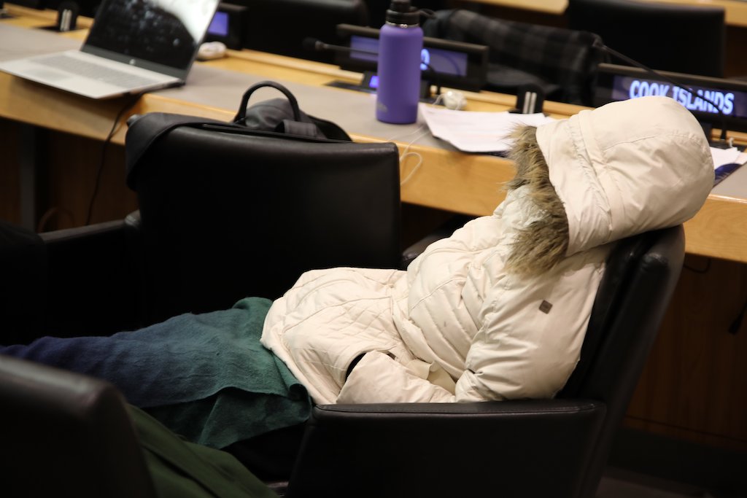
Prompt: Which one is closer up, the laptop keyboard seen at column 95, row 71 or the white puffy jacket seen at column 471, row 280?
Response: white puffy jacket

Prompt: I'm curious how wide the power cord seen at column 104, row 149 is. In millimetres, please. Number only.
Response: 8

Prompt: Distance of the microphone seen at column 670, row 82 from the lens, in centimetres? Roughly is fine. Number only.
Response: 311

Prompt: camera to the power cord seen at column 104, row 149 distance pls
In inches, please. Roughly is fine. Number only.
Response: 130

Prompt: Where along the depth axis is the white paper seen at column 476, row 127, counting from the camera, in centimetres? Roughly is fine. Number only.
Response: 305

